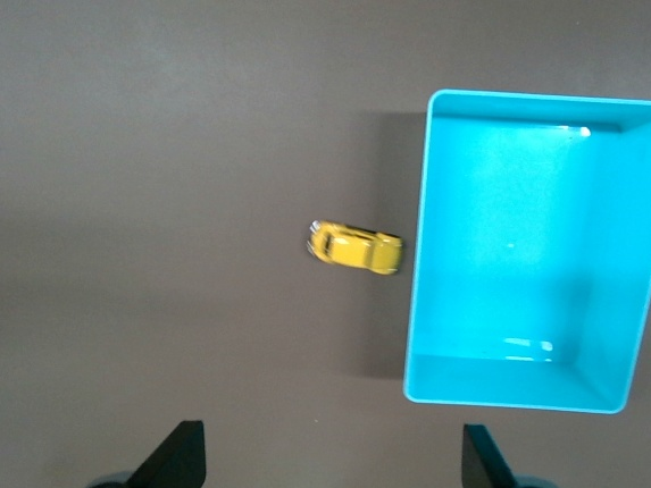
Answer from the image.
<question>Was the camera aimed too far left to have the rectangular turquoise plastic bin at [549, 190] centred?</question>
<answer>yes</answer>
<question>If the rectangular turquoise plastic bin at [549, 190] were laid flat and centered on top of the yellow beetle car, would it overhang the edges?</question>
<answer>yes</answer>
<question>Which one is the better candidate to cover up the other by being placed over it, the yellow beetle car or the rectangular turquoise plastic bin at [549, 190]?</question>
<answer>the rectangular turquoise plastic bin</answer>
